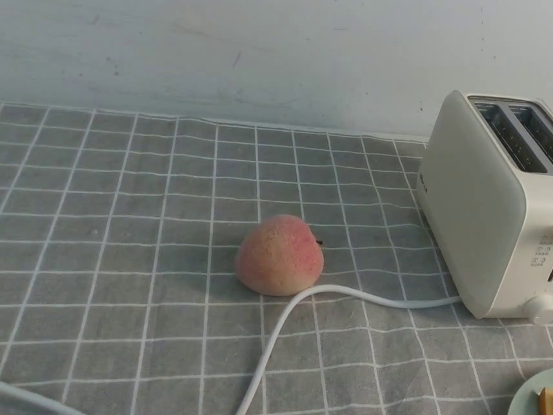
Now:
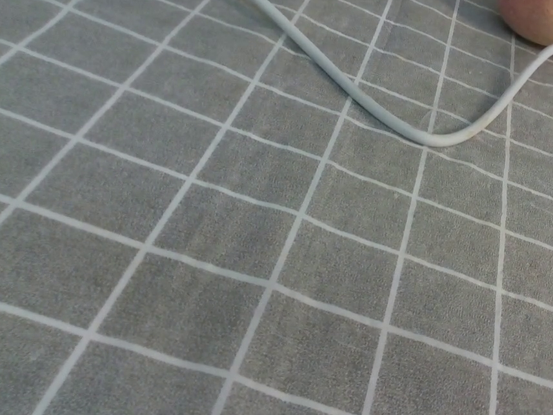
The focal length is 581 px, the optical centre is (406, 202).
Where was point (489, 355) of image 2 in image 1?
out of view
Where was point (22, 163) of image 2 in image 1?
out of view
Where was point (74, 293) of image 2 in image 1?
out of view
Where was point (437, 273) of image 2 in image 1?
out of view
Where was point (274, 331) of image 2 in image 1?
out of view
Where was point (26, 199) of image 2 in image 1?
out of view
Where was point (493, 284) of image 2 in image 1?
out of view
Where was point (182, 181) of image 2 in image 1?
out of view
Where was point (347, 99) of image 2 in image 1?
out of view
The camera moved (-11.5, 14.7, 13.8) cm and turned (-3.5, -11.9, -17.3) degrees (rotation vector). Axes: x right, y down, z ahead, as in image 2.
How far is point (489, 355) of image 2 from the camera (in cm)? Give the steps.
Match in image 1: out of view, so can't triangulate
Depth ~ 22.8 cm
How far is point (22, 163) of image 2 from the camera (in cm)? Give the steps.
Match in image 1: out of view, so can't triangulate
Depth ~ 20.0 cm
